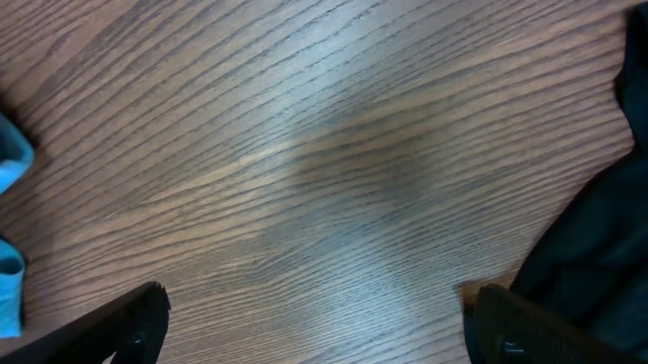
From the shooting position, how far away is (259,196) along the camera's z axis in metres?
0.228

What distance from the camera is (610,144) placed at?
198mm

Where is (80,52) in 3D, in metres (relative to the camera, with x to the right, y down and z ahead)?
(-0.158, -0.084, 0.213)

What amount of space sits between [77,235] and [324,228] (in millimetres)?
191

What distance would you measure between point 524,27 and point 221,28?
0.587 feet

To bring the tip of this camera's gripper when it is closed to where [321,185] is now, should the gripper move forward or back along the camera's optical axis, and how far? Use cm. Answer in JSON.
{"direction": "forward", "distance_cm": 12.7}

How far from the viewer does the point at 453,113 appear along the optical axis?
0.202m

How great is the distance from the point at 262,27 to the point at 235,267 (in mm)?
167

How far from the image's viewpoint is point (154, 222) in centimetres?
24.2

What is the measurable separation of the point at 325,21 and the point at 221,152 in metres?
0.107

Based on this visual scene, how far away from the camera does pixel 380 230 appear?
0.744 ft

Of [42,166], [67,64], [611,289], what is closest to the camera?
[611,289]

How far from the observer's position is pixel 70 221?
0.814ft

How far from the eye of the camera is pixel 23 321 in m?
0.278

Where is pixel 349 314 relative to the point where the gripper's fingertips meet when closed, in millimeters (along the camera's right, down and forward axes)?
(22, 66, 152)

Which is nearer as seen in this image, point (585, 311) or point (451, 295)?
point (585, 311)

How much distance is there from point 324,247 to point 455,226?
0.297 feet

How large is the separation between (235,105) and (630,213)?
0.807ft

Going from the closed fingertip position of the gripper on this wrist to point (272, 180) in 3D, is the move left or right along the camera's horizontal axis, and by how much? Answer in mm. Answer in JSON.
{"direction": "left", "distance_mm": 33}

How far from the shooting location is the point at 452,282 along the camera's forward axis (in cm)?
23.2

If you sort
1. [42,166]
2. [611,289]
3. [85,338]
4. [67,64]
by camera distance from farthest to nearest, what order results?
[42,166] → [67,64] → [611,289] → [85,338]

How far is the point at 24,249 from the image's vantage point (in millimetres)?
259

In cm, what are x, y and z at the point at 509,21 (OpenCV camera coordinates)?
(10.8, -9.1, 18.6)

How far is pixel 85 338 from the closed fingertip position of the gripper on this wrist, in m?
0.056

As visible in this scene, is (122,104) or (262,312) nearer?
(122,104)

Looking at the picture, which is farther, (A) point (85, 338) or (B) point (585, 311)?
(B) point (585, 311)

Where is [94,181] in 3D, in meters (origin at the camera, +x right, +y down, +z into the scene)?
(-0.165, 0.001, 0.237)
